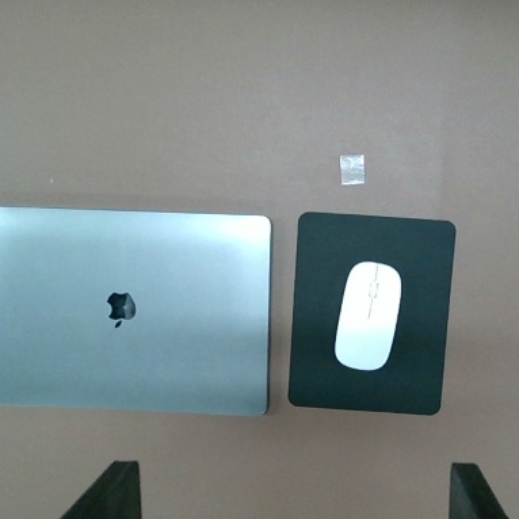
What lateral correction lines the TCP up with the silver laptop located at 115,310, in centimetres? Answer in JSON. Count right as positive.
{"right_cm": -21.5}
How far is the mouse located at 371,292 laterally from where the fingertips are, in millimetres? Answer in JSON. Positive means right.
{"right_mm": 54}
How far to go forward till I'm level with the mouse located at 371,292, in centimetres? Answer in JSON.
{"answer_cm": 38.6}
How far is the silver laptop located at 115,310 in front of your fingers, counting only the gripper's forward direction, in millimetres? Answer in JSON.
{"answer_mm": 386}
